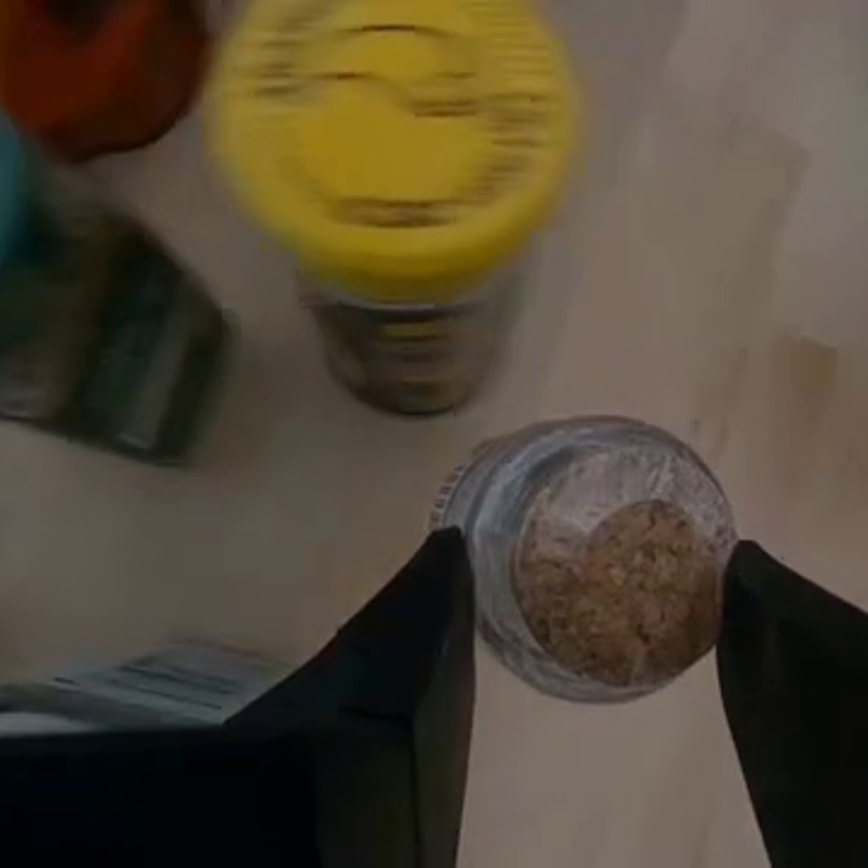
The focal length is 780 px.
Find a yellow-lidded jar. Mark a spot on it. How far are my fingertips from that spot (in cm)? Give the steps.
Where the fingertips would meet: pixel (609, 578), depth ≈ 11.0 cm
Yellow-lidded jar: pixel (394, 104), depth ≈ 10.3 cm
Ahead = object depth − fingertip depth = 10.3 − 11.0 = -0.7 cm
Right of the fingertips ≈ -2.9 cm
Down from the fingertips ≈ -6.4 cm
Total distance = √(ahead² + right² + down²) = √((-0.7)² + (-2.9)² + (-6.4)²) = 7.1 cm
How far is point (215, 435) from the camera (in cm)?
20.0
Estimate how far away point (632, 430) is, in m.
0.108
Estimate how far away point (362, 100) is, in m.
0.103
